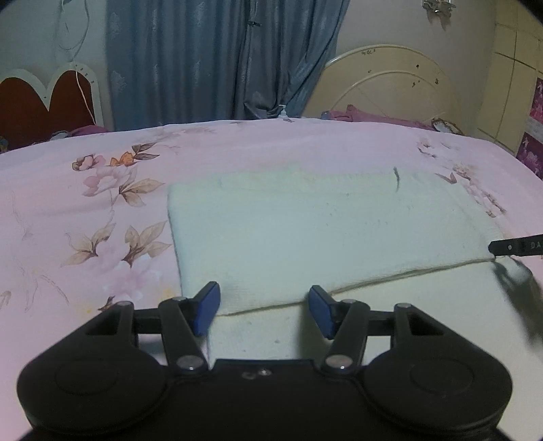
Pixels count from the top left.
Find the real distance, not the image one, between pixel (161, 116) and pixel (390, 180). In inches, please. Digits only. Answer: 51.6
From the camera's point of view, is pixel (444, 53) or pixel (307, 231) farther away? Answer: pixel (444, 53)
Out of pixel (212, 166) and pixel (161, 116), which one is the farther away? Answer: pixel (161, 116)
